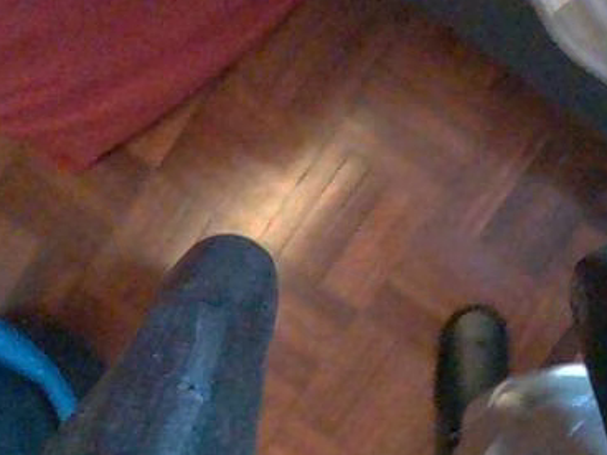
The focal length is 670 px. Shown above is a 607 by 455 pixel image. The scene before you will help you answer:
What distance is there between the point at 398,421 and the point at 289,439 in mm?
111

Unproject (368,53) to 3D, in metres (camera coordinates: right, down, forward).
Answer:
(0.062, -0.165, 0.632)

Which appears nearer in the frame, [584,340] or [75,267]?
[584,340]

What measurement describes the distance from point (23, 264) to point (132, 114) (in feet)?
0.758

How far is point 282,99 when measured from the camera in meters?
0.651

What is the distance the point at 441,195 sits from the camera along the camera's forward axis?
24.82 inches

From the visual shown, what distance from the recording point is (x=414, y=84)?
0.626 metres

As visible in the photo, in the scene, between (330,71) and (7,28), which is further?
(330,71)

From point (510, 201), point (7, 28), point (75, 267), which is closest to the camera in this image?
point (7, 28)

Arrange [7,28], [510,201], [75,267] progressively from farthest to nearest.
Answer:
[75,267]
[510,201]
[7,28]

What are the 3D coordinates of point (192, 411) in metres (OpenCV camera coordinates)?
(-0.010, 0.017, 0.063)

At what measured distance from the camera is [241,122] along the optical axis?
662mm

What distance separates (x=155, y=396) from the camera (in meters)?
0.063

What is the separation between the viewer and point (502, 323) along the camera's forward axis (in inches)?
24.62

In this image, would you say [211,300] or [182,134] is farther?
[182,134]

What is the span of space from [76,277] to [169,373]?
0.674m

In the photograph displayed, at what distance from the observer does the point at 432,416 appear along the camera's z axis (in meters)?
0.641

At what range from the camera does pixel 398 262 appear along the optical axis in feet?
2.112

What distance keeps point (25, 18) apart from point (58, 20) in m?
0.022

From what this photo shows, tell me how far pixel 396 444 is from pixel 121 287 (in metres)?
0.317

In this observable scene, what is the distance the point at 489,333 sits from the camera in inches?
24.34

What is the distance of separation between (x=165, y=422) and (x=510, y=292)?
60.3 cm

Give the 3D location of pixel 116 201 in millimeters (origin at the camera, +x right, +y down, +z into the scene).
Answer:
(-184, -25, 688)
